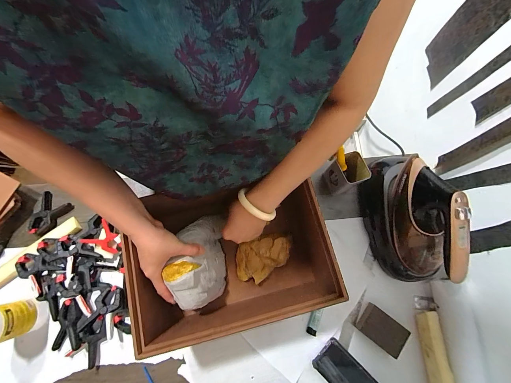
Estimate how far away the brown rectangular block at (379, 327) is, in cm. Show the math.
Opposite edges: (361, 313), (404, 346)
True size across the view ≈ 12.8 cm
Size in the image = sqrt((404 - 361)^2 + (346 - 313)^2) = 54 px
Focal length ≈ 220 px
Depth = focal length * true size / size in the image = 220 * 12.8 / 54 = 52.1 cm
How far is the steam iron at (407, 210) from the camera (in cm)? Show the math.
Opposite edges: (414, 153), (414, 281)
True size across the view ≈ 28.5 cm
Size in the image = 281 - 153 = 128 px
Depth = focal length * true size / size in the image = 220 * 28.5 / 128 = 49.0 cm
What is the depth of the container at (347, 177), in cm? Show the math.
Opposite edges: (321, 187), (365, 162)
True size across the view ≈ 12.9 cm
Size in the image = sqrt((365 - 321)^2 + (187 - 162)^2) = 51 px
Depth = focal length * true size / size in the image = 220 * 12.9 / 51 = 55.6 cm
